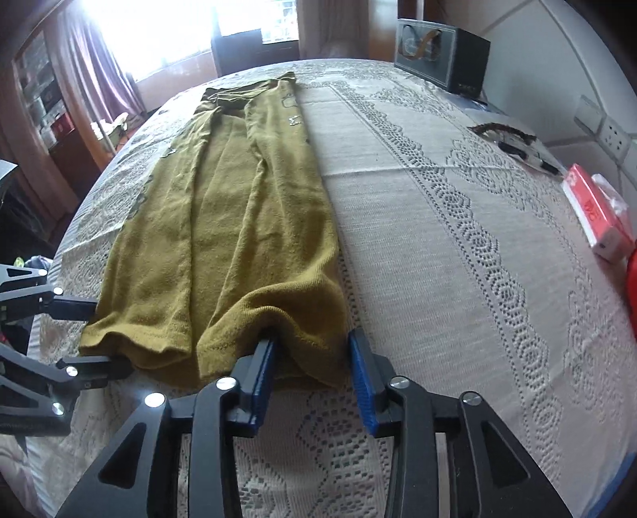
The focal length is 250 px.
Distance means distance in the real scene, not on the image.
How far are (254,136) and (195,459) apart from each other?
28.8 cm

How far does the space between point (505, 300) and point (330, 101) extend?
0.363 metres

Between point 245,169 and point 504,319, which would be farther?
point 245,169

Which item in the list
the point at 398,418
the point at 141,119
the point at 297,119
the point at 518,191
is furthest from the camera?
the point at 141,119

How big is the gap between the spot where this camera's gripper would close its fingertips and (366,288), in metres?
0.042

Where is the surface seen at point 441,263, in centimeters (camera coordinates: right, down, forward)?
(8.5, -0.5, 14.9)

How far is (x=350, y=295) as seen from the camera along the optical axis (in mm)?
142

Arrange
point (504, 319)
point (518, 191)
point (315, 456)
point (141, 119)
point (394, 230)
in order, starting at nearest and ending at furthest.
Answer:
point (315, 456), point (504, 319), point (394, 230), point (518, 191), point (141, 119)

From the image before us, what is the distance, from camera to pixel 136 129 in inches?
107.34

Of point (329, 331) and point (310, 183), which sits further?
point (310, 183)

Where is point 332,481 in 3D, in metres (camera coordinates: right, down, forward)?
(0.009, 0.101, 0.086)

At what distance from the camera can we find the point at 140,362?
0.376ft

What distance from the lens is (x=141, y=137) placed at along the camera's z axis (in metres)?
0.351

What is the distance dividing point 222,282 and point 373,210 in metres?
0.120

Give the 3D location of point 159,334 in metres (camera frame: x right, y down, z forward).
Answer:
(-0.094, 0.038, 0.123)

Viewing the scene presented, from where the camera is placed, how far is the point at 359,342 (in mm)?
101

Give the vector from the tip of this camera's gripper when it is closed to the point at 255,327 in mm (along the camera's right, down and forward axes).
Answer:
(-27, -12, -23)

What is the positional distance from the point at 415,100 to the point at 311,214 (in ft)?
1.210

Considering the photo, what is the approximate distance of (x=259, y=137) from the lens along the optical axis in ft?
0.788

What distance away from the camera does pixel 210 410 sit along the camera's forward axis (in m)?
0.060

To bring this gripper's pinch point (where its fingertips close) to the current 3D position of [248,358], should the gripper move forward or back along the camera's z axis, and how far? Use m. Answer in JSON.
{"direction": "back", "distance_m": 0.036}

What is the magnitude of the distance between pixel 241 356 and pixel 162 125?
1.668 ft

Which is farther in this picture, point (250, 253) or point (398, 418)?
point (250, 253)

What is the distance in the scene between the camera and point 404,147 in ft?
0.761

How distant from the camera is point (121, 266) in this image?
15.6 cm

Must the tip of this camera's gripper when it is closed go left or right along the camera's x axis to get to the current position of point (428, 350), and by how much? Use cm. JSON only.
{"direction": "right", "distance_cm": 6.2}

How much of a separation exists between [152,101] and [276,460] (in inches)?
191.65
